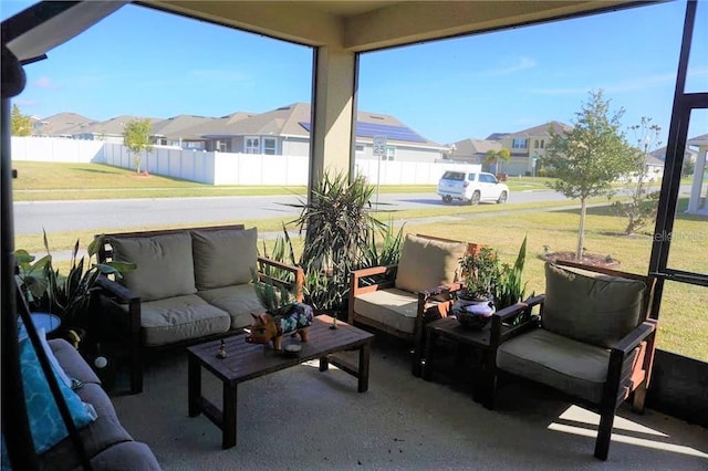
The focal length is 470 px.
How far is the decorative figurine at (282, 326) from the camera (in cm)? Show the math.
Endpoints: (245, 337), (313, 319)
Actual size ≈ 40.5 cm
Apparent size = √((313 − 245)² + (337 − 319)²) = 70 px
Distance from the camera = focal length × actual size ÷ apparent size = 470 × 40.5 ÷ 70 = 271.9 cm
